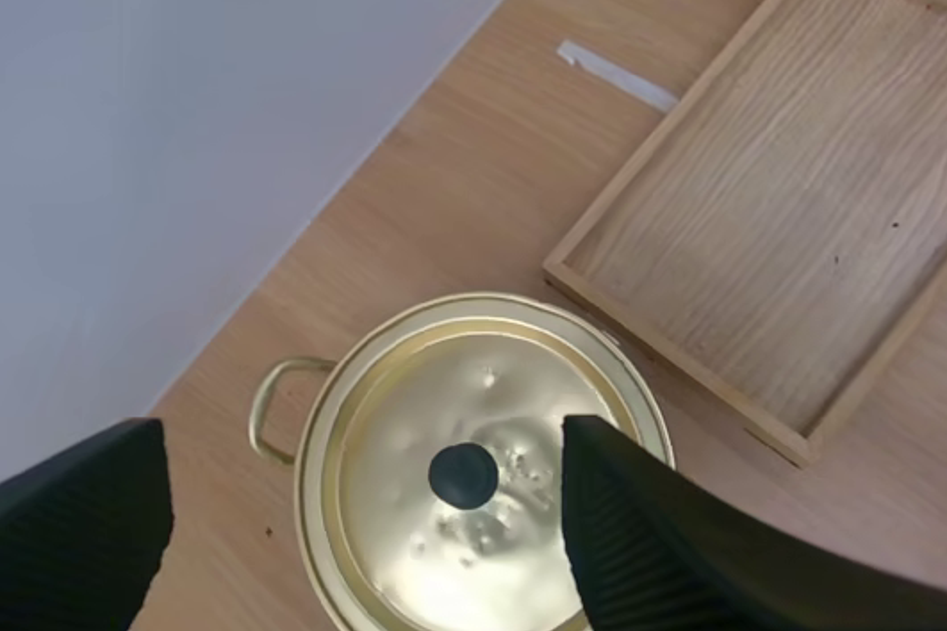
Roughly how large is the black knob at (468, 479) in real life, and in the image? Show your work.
Real size ≈ 2.8 cm
Opposite edges: (440, 451), (487, 499)
Apparent size = √((487 − 440)² + (499 − 451)²) = 67 px
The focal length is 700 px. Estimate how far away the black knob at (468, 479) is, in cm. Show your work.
Distance from the camera = focal length × real size ÷ apparent size = 700 × 2.8 ÷ 67 = 29.3 cm
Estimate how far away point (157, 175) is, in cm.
33.7
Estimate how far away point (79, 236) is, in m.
0.32
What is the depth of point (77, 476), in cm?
8.7
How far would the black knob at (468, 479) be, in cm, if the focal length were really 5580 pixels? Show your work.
Distance from the camera = focal length × real size ÷ apparent size = 5580 × 2.8 ÷ 67 = 233.2 cm
